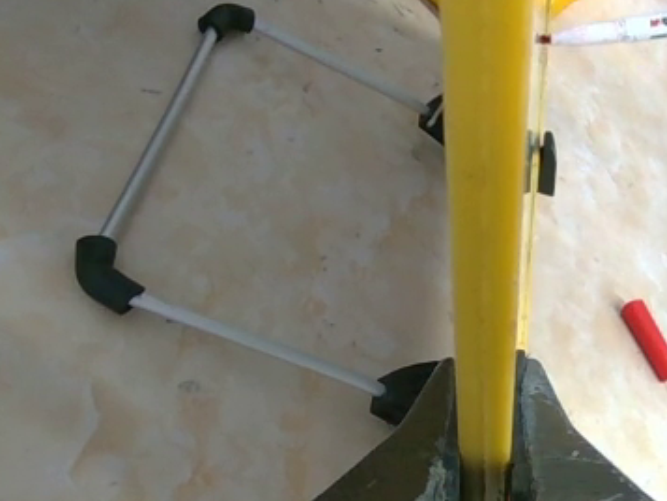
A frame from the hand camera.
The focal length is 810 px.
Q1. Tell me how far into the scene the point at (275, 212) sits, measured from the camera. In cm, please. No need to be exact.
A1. approx. 30 cm

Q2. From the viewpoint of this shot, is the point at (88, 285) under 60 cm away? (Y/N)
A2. Y

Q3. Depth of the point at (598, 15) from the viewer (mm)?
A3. approx. 581 mm

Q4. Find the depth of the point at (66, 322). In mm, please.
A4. approx. 242 mm

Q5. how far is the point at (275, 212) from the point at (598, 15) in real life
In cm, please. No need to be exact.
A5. approx. 39 cm

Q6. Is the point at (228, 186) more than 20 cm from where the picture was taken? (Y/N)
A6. Y

